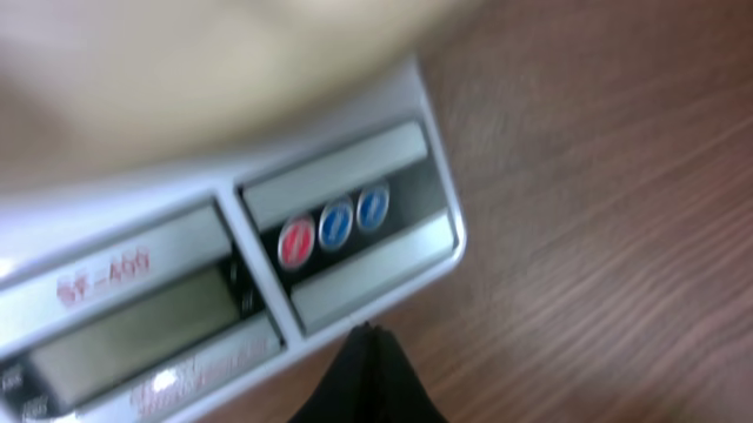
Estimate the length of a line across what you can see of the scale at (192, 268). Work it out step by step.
Actual size ≈ 7.3 cm
Edge pixels: (181, 161), (256, 384)
Size in pixels = √((256 − 181)² + (384 − 161)²) = 235 px
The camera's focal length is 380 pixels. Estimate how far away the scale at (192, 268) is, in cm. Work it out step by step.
Distance = focal length × actual size ÷ size in pixels = 380 × 7.3 ÷ 235 = 11.8 cm
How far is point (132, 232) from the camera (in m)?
0.10
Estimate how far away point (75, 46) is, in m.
0.09
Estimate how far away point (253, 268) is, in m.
0.12
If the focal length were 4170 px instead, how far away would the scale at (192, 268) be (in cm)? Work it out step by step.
Distance = focal length × actual size ÷ size in pixels = 4170 × 7.3 ÷ 235 = 129.5 cm
